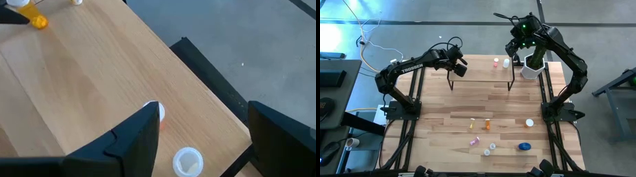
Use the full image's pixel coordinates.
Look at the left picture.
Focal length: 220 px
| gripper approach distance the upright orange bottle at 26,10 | 23.8 centimeters |
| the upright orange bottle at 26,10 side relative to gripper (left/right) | left |
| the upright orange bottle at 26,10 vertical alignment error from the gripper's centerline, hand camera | 2.6 centimeters up |
